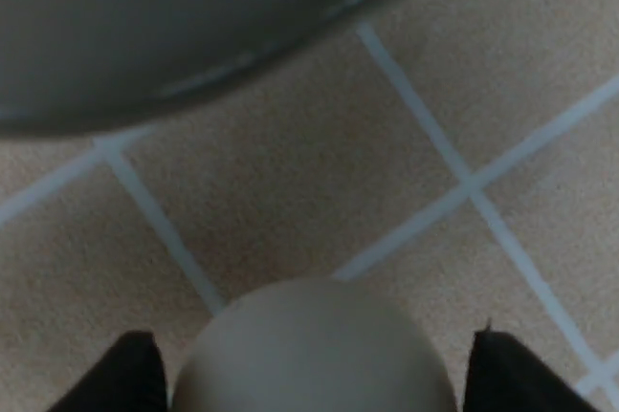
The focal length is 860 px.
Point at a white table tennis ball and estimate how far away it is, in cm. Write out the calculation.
Location: (314, 403)
Opposite edges: (173, 397), (453, 397)
Apparent span = 453 - 173 = 280 px
Real span ≈ 3.7 cm
Depth = focal length · real span / apparent span = 860 · 3.7 / 280 = 11.4 cm
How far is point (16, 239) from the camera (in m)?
0.137
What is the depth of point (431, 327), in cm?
14.6
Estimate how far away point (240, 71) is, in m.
0.056
